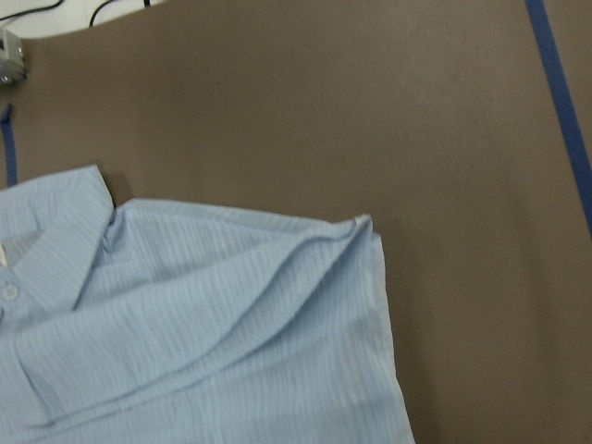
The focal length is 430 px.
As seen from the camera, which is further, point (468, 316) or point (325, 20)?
point (325, 20)

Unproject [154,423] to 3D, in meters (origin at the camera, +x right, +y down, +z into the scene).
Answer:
(-0.096, 0.137, 0.290)

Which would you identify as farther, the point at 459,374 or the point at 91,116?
the point at 91,116

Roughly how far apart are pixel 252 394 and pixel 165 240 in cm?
12.1

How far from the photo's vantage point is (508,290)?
253mm

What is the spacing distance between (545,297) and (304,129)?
0.181 metres

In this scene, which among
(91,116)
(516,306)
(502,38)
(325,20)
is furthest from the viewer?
(91,116)

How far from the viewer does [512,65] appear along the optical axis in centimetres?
26.7

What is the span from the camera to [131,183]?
318 mm

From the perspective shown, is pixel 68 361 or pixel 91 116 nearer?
pixel 68 361

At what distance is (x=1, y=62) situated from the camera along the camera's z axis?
32.4 cm

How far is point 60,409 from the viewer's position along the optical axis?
0.307m

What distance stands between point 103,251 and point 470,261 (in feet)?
0.828

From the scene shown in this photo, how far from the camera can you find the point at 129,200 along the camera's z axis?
31.7 centimetres

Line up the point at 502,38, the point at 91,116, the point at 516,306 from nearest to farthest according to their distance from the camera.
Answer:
the point at 516,306, the point at 502,38, the point at 91,116

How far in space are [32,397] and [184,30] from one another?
29.6cm

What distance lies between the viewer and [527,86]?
0.264 m

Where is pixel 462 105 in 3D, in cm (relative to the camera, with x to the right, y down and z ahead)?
(10.5, -7.3, 27.1)

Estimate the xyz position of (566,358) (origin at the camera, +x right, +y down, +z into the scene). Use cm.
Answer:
(15.3, 7.8, 24.2)

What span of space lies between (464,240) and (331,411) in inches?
5.22

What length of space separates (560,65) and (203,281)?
10.50 inches

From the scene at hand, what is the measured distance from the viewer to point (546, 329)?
246mm

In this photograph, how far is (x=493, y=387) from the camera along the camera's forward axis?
0.815ft
